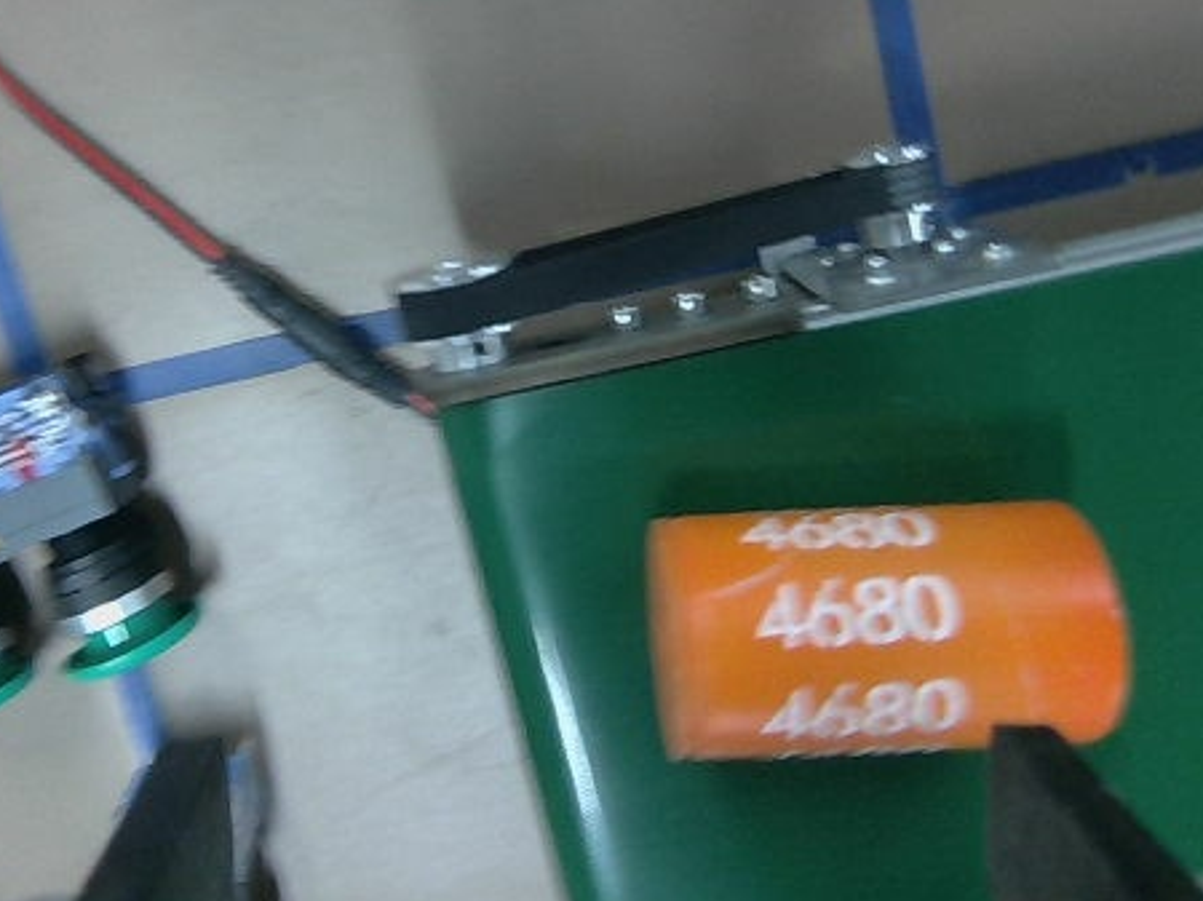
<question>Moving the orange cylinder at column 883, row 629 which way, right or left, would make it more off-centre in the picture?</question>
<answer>right</answer>
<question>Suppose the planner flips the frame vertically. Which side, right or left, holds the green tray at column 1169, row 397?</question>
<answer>right</answer>
